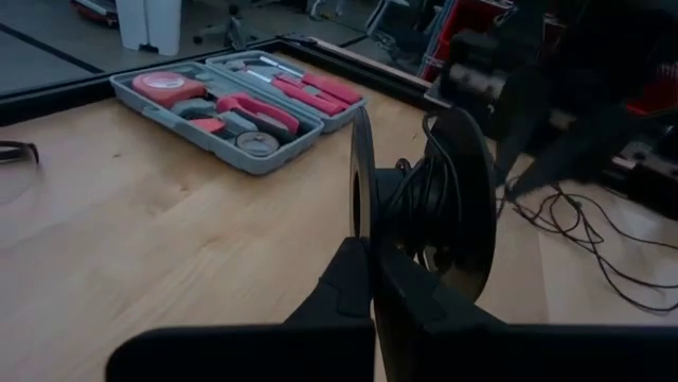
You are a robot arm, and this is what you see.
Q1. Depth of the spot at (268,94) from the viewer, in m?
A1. 0.422 meters

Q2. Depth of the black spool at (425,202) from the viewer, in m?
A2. 0.124 meters

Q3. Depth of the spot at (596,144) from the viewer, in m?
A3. 0.202 meters

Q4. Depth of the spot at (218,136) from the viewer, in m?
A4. 0.339 meters

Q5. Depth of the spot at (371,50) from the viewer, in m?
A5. 3.214 meters

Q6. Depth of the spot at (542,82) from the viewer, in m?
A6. 0.221 meters

